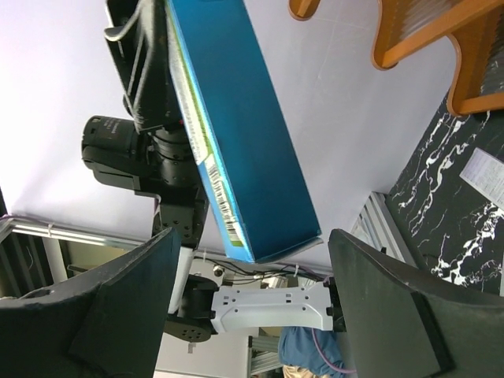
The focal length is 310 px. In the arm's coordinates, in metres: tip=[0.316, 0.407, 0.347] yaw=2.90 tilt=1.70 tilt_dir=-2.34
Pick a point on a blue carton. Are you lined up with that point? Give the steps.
Blue carton: pixel (254, 184)
Going straight down, the gripper lands at: (251, 232)
Error right in the picture ≈ 0.023 m
Error up in the picture ≈ 0.003 m
Picture right, in the arm's axes = (cos(yaw), sin(yaw)) = (cos(2.90), sin(2.90)) = (-0.971, 0.239)
Picture up, in the arm's axes = (-sin(yaw), cos(yaw)) = (-0.239, -0.971)
Move = error right × picture right + error up × picture up = 0.023 × (-0.971, 0.239) + 0.003 × (-0.239, -0.971) = (-0.023, 0.003) m
Target = tip + move = (0.316, 0.407) + (-0.023, 0.003) = (0.293, 0.410) m
Distance to move = √((-0.023)² + 0.003²) = 0.023 m
Lined up (within 0.02 m)? 0.023 ≥ 0.02, so no
